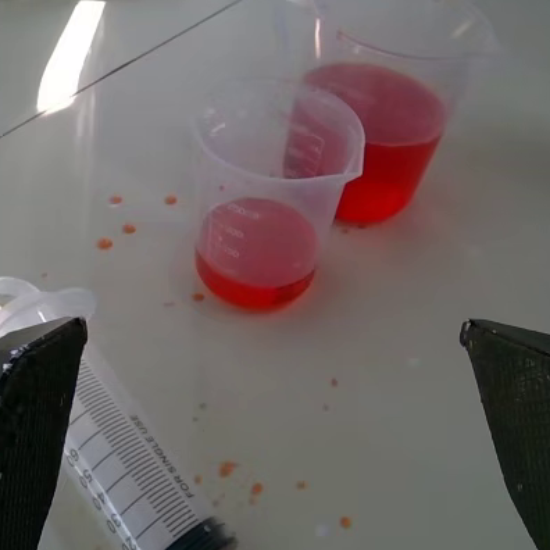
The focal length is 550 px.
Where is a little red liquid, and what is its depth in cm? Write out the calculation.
Pixel: (257, 243)
Opposite edges: (196, 253), (315, 253)
Size in pixels = 315 − 196 = 119 px
True size ≈ 5.9 cm
Distance = focal length × true size / size in pixels = 550 × 5.9 / 119 = 27.3 cm
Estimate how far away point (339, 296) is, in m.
0.293
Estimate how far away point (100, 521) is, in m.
0.211
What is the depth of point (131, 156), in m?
0.357
